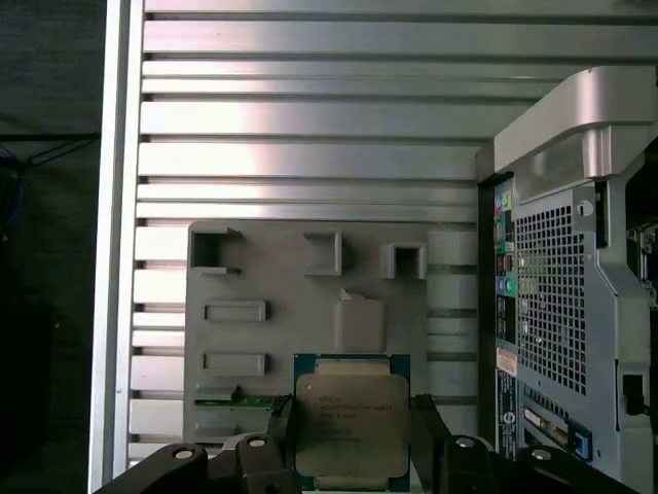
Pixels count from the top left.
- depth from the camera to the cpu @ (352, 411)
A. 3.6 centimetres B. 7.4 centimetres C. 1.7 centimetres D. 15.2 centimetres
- D
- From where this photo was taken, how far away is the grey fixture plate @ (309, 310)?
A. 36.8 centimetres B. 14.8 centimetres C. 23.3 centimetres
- A
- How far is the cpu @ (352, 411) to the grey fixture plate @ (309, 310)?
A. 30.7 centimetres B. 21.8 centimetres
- B
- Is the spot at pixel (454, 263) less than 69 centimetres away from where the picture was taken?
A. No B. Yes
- B
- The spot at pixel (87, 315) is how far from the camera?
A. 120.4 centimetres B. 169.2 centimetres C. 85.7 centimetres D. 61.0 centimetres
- A
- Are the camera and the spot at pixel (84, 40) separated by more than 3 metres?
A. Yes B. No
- B
